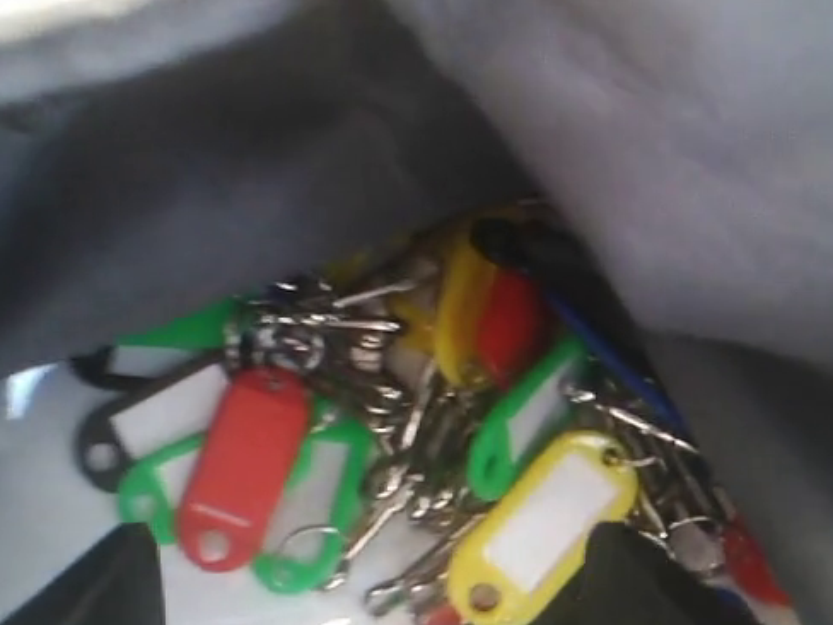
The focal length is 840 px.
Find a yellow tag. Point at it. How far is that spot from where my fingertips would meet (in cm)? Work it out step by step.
Where the fingertips would meet: pixel (375, 599), depth ≈ 12.0 cm
Yellow tag: pixel (526, 549), depth ≈ 17.2 cm
Ahead = object depth − fingertip depth = 17.2 − 12.0 = 5.2 cm
Right of the fingertips ≈ 3.2 cm
Down from the fingertips ≈ 0.4 cm
Straight-line distance = √(ahead² + right² + down²) = √(5.2² + 3.2² + 0.4²) = 6.1 cm
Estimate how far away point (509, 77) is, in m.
0.101
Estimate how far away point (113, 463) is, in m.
0.199
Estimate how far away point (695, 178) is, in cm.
10.4
